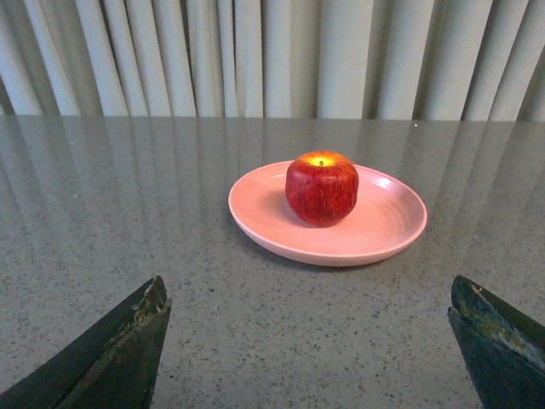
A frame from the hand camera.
**Question:** i wonder if the red apple is wider than 5 cm
True or false?
**Answer:** true

**Question:** Give an estimate of the distance between the shallow pink plate near (387, 223) and the red apple near (321, 188).
**Answer:** roughly 9 cm

**Question:** Please report the distance between the lens and the shallow pink plate.
**Answer:** I'd estimate 34 cm.

